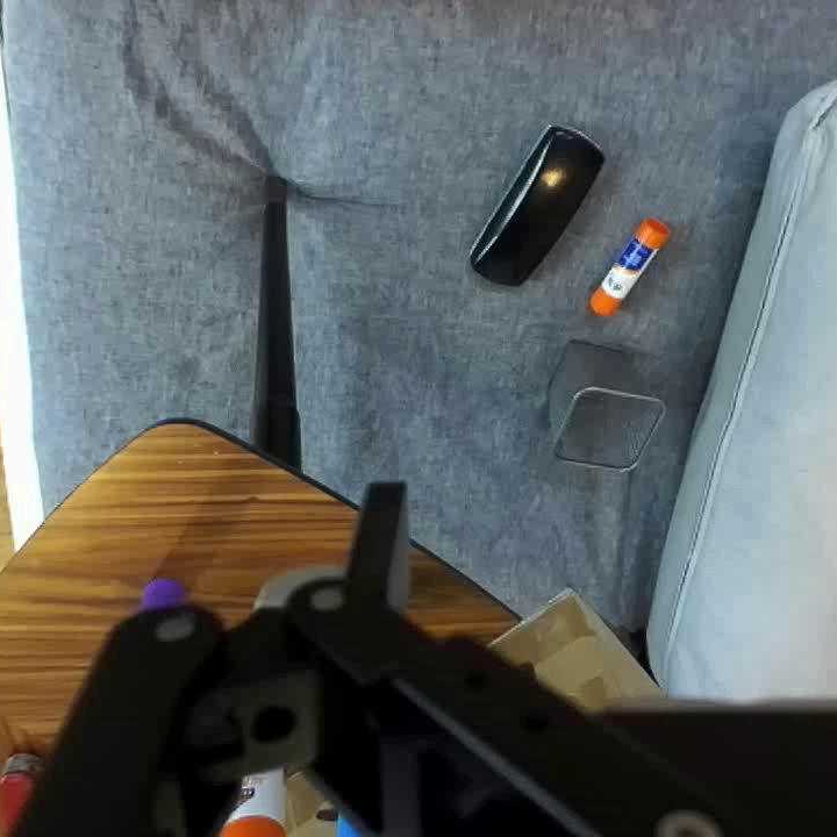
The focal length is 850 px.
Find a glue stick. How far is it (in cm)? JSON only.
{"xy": [651, 234], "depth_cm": 78.2}
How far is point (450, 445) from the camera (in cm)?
88.3
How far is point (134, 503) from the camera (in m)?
0.35
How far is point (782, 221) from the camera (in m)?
0.73
